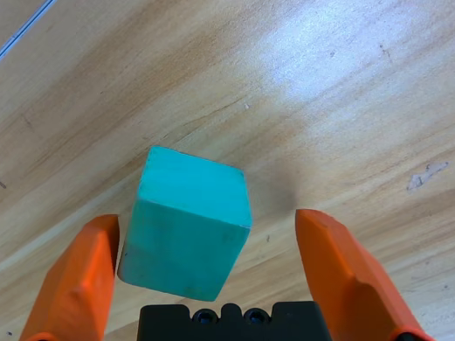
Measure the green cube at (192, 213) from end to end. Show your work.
True size: about 5.5 cm
Endpoints: (172, 293), (207, 160)
Apparent size = sqrt((207 - 172)^2 + (293 - 160)^2) = 138 px
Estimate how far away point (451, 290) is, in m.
0.181
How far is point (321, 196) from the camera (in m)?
0.152
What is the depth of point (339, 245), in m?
0.110
